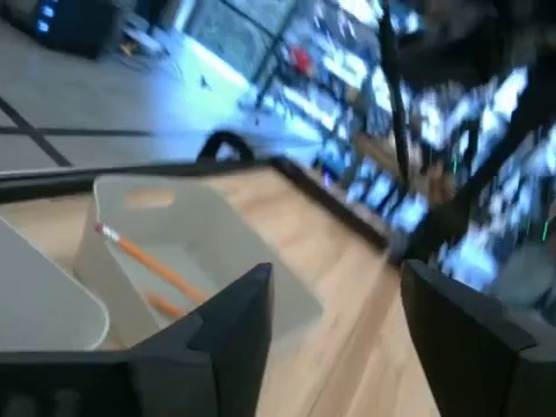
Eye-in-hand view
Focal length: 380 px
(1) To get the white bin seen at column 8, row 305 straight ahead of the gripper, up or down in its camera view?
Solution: down
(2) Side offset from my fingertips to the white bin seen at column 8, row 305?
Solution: left by 7.4 inches
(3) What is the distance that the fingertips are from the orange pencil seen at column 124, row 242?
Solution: 9.3 inches
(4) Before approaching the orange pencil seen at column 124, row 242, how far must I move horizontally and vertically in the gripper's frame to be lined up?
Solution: left by 5.9 inches / down by 2.6 inches
